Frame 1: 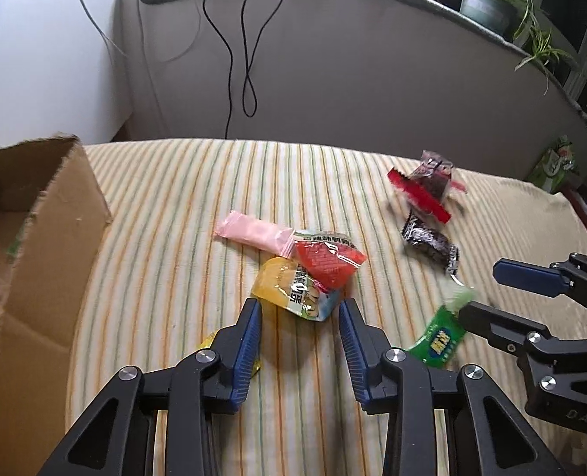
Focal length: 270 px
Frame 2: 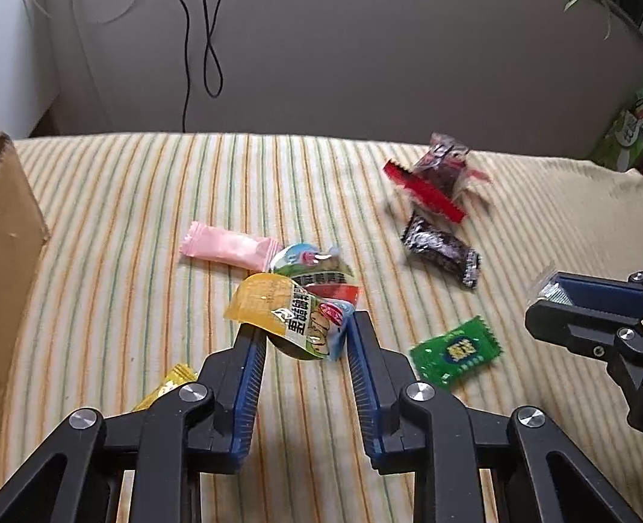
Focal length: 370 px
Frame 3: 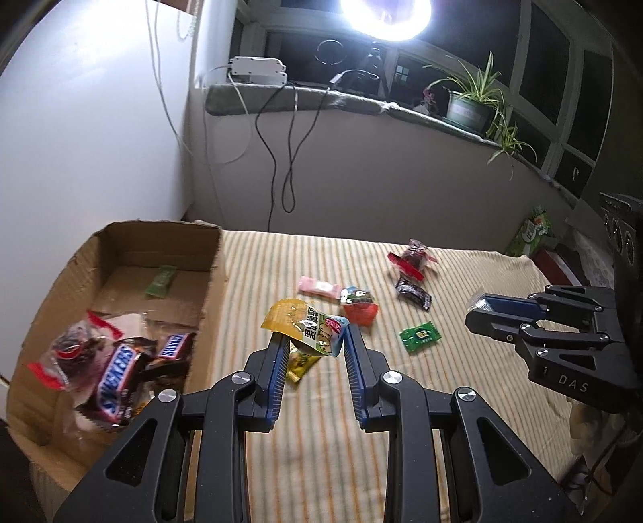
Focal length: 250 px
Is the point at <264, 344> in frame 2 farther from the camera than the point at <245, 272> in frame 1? No
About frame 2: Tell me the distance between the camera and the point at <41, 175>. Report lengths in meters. 0.18 meters
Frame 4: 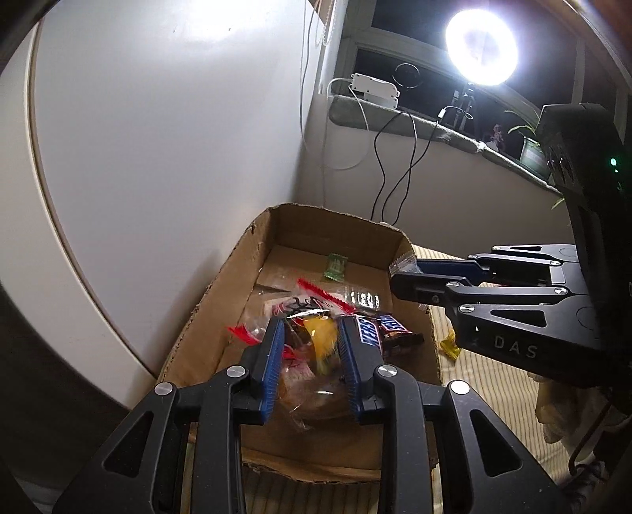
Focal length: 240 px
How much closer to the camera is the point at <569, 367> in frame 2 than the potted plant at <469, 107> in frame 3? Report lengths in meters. 0.33 meters
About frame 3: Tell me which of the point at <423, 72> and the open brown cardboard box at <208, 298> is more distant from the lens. The point at <423, 72>
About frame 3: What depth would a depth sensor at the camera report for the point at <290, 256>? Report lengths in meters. 0.31 meters
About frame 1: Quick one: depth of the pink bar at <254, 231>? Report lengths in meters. 0.15 meters
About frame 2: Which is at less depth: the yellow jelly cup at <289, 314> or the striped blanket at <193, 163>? The yellow jelly cup
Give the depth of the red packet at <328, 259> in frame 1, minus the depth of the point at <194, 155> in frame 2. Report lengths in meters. -0.09 meters
